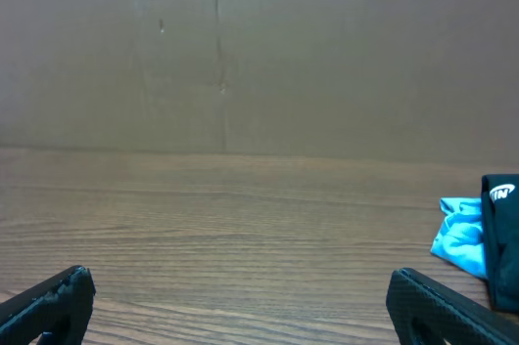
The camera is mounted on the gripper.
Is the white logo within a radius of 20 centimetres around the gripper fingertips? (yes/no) No
